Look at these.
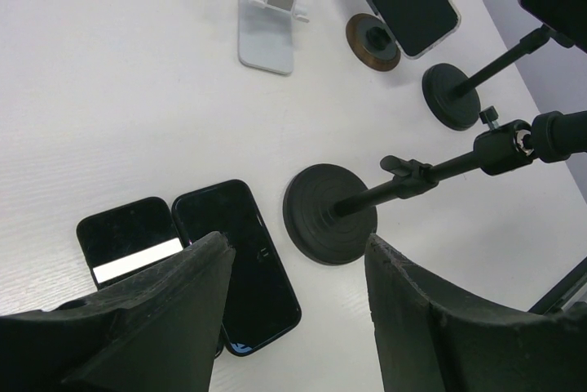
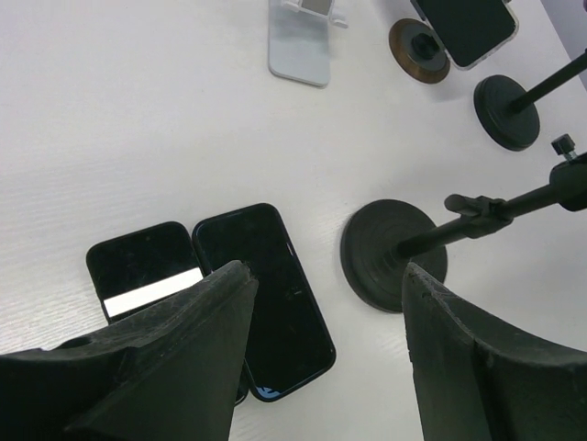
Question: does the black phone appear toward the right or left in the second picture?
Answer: Left.

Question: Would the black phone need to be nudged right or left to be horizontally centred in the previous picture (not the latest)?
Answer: Right.

